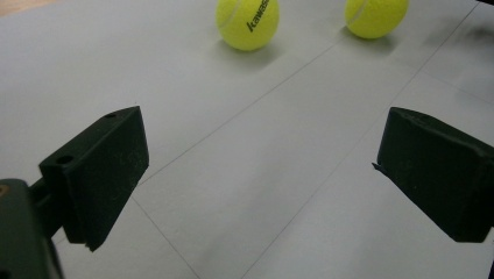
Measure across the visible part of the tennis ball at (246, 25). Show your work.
Physical size ≈ 5.9 cm
Opposite edges: (217, 25), (276, 25)
Size in the image = 276 - 217 = 59 px
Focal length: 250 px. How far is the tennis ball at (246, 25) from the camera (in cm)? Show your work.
Depth = focal length * physical size / size in the image = 250 * 5.9 / 59 = 25.0 cm
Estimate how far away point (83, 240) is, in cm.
6.5
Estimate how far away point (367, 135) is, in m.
0.218
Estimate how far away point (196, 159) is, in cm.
19.1
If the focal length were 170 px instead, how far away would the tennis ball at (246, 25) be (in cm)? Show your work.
Depth = focal length * physical size / size in the image = 170 * 5.9 / 59 = 17.0 cm
